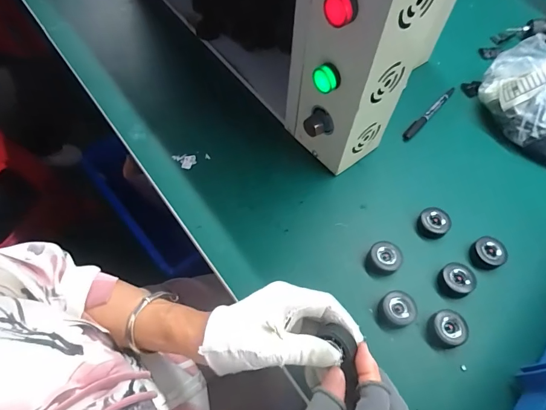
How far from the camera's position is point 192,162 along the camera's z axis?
0.490 m

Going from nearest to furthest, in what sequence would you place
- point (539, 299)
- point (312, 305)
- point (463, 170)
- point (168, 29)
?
point (312, 305), point (539, 299), point (463, 170), point (168, 29)

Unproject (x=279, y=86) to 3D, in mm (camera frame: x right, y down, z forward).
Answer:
(10, -170, 517)

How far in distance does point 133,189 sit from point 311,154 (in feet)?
2.425

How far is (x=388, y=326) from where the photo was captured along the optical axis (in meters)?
0.397

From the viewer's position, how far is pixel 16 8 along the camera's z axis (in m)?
1.027

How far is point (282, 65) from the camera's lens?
0.528 m

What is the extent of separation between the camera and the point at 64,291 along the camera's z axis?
0.371 meters

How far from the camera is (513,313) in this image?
1.321ft

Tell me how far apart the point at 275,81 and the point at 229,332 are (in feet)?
1.176

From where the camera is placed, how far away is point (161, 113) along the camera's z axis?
0.537m

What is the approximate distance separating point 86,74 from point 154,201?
0.583 meters

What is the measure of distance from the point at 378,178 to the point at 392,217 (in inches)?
2.27

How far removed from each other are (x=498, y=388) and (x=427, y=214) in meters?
0.197

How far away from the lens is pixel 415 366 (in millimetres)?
387

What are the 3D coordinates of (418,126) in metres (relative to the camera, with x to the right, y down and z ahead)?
(0.215, -0.116, 0.527)

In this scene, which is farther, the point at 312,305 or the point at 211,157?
the point at 211,157

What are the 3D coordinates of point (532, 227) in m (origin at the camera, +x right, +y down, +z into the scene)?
(0.333, 0.029, 0.457)

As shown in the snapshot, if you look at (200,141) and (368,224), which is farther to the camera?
(200,141)

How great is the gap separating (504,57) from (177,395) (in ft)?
2.124

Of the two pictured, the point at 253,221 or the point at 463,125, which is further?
the point at 463,125

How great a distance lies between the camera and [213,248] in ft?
1.417

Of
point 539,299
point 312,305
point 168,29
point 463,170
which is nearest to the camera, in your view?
point 312,305
